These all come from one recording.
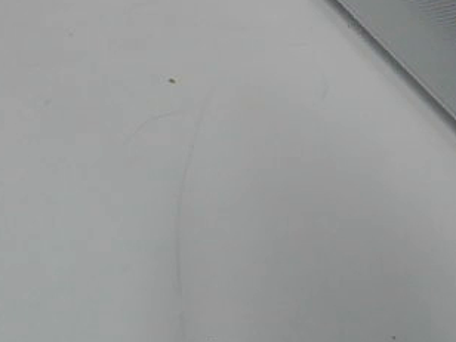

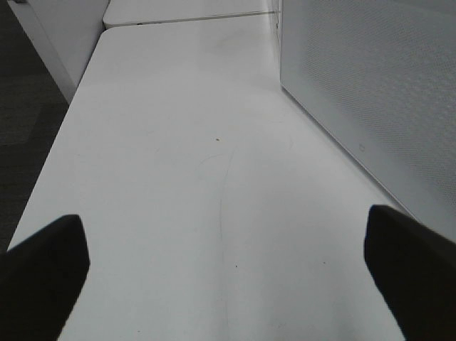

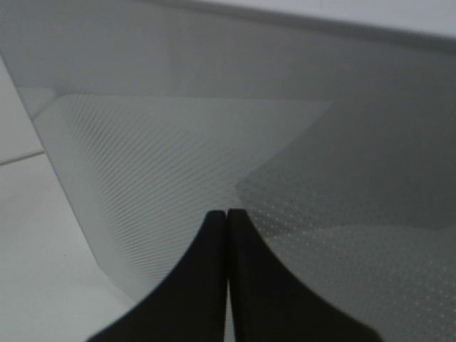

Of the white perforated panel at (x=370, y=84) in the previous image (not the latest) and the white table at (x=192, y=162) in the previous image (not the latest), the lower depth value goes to the white perforated panel.
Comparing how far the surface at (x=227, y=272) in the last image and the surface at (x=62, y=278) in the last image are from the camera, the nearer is the surface at (x=227, y=272) in the last image.
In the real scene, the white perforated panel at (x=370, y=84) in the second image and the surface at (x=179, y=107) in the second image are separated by 29.0 cm, point to point.
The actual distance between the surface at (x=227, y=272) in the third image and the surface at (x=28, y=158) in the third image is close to 46.5 cm.
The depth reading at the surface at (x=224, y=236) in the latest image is 9.9 cm.
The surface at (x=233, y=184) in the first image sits 43.8 cm from the camera.
